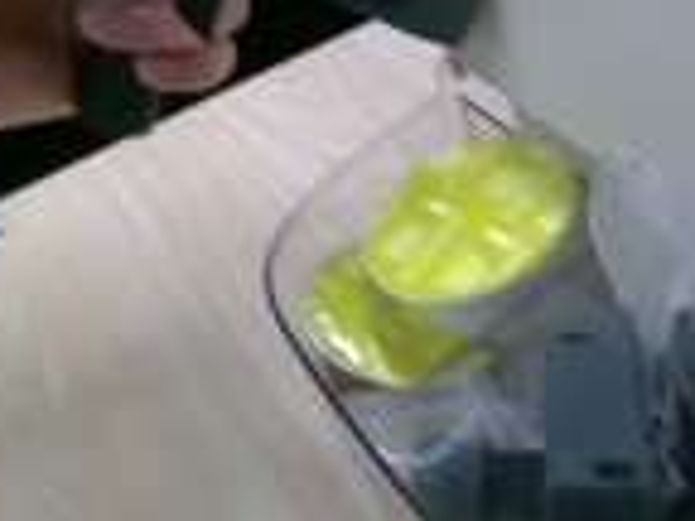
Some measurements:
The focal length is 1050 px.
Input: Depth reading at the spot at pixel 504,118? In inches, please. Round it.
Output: 11
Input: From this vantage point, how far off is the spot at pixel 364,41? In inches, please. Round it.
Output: 24
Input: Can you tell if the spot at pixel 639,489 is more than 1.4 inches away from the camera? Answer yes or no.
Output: yes
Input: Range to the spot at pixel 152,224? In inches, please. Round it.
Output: 20
